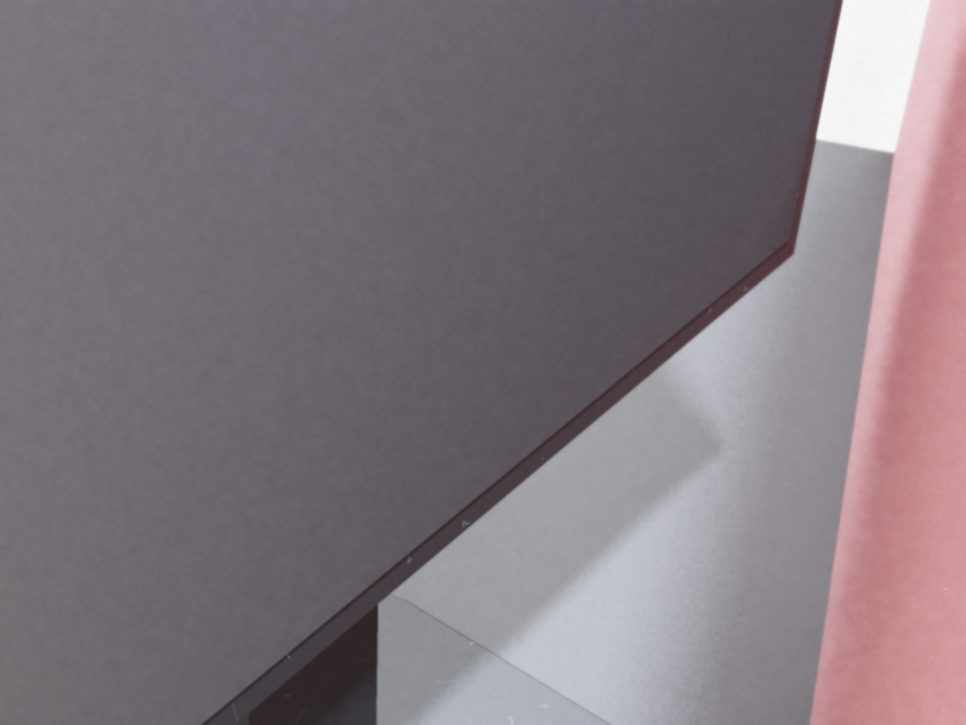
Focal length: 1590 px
(1) Now find how far the spot at pixel (374, 663) is from the spot at pixel (294, 341). (in meters)
Solution: 0.156 metres
(2) Compute the depth of the spot at pixel (534, 711) in camera coordinates. (in meters)
Solution: 0.569 metres
(3) How far is the spot at pixel (686, 504) from where the picture was taken (meters)?
Solution: 0.677 metres
(4) The spot at pixel (294, 341) vs the spot at pixel (458, 647): is the first one farther from the camera?
Solution: No
